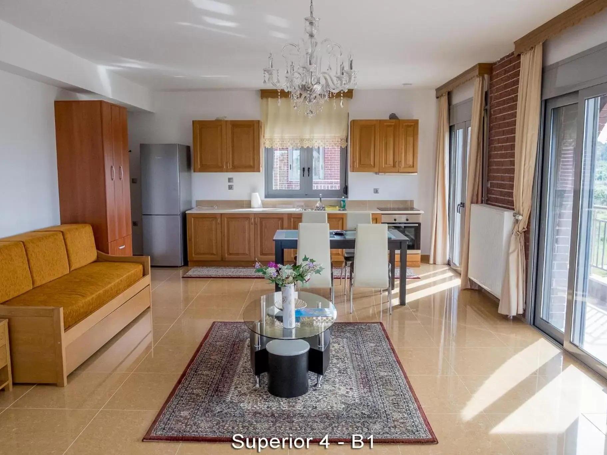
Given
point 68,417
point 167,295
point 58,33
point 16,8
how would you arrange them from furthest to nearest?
point 167,295 → point 58,33 → point 16,8 → point 68,417

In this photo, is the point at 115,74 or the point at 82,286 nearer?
the point at 82,286

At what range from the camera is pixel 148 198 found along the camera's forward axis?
274 inches

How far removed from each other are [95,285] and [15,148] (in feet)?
5.06

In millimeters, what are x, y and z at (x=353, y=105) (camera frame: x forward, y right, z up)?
(7400, 751, 1825)

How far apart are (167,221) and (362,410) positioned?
4809 mm

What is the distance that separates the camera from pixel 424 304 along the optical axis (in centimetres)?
525

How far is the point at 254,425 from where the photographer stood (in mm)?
2778

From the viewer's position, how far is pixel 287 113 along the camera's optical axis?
736cm

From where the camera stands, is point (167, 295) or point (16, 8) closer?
point (16, 8)

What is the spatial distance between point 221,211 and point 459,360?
4325 millimetres

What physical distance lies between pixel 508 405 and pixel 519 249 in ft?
6.14

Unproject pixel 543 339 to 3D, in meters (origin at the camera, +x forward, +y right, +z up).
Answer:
(4.22, 2.03, -0.95)

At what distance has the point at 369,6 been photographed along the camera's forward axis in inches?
138

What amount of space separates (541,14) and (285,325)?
2.96 metres

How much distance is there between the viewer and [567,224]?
4.10 m

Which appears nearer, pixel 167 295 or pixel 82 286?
pixel 82 286

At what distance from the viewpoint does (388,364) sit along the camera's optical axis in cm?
366

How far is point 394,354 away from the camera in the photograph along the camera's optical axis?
12.7 ft

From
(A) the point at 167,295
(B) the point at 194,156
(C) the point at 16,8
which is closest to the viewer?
(C) the point at 16,8

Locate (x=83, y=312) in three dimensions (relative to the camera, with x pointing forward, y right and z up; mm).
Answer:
(3646, -1644, -638)

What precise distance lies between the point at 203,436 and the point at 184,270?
4.49 m

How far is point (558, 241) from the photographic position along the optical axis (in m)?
4.25
